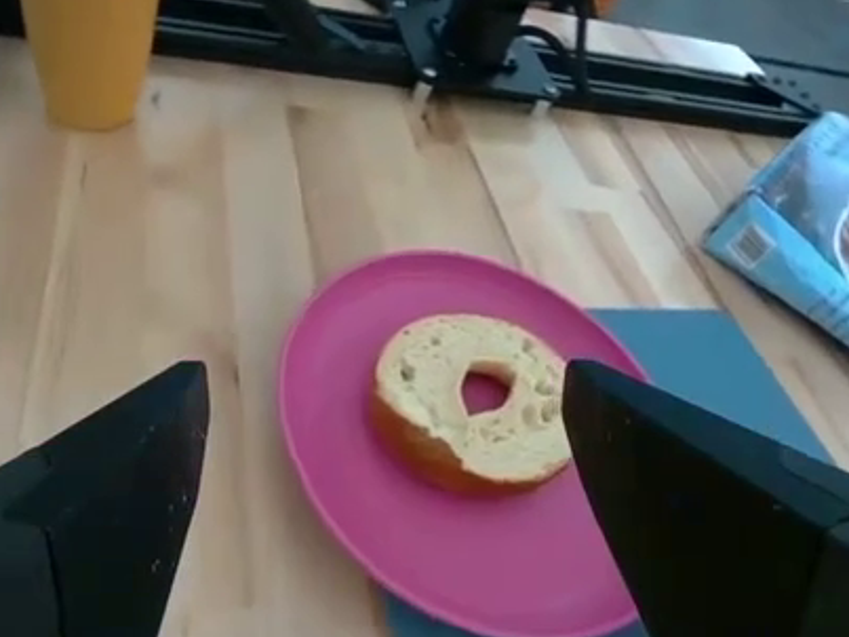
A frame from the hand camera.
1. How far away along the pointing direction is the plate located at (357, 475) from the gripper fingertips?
About 15 cm
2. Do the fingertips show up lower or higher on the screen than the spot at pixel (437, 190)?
Lower
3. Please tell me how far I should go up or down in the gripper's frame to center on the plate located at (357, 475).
Down by 13 cm
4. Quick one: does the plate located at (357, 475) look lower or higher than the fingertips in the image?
Lower
